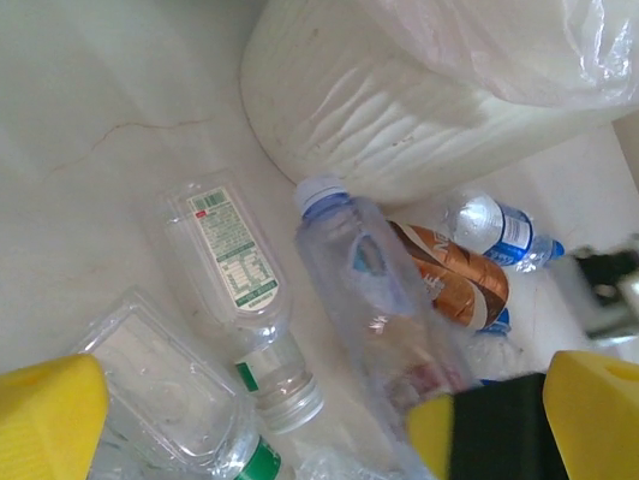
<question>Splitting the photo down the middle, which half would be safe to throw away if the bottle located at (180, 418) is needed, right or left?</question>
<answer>Right.</answer>
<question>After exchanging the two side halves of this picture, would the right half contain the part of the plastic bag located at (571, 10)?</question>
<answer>No.</answer>
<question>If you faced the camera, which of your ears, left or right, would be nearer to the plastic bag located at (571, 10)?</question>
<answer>Left.</answer>
